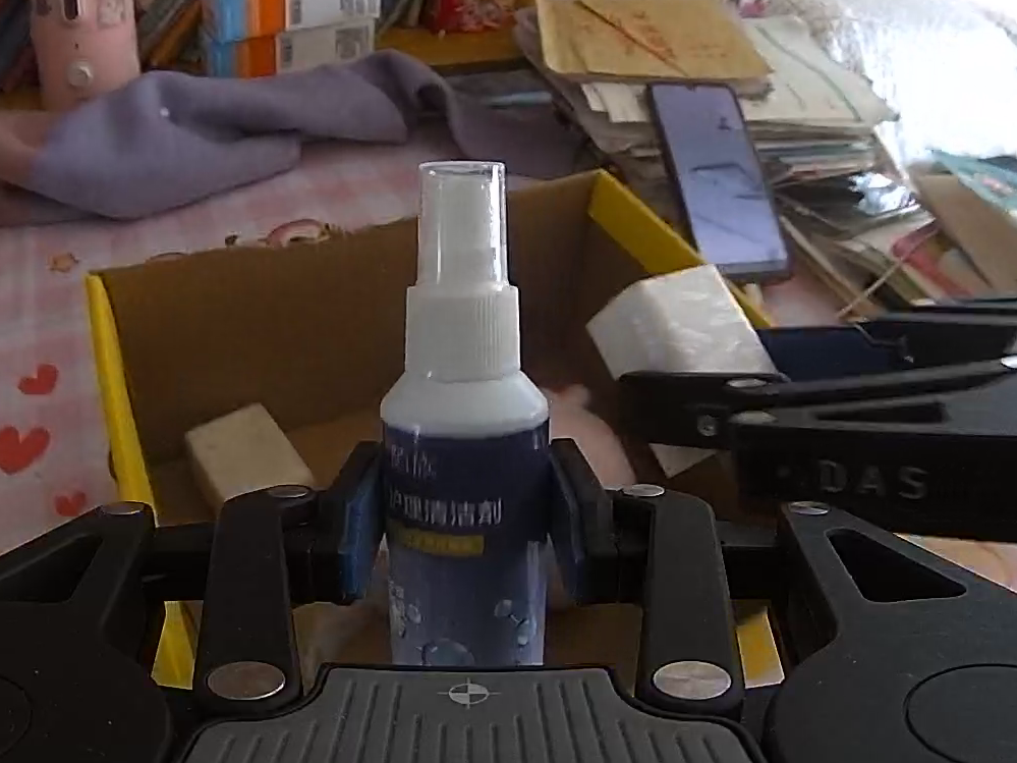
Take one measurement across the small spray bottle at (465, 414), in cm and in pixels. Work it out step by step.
Physical span ≈ 2.8 cm
Opposite edges: (381, 416), (548, 413)
Span in the image = sqrt((548 - 381)^2 + (416 - 413)^2) = 167 px
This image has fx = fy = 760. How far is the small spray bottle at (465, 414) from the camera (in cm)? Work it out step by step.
Distance from the camera = focal length * physical span / span in the image = 760 * 2.8 / 167 = 12.7 cm
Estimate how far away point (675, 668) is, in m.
0.062
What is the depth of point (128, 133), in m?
0.478
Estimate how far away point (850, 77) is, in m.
0.630
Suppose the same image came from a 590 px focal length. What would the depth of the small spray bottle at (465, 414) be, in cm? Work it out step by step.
Distance from the camera = focal length * physical span / span in the image = 590 * 2.8 / 167 = 9.9 cm
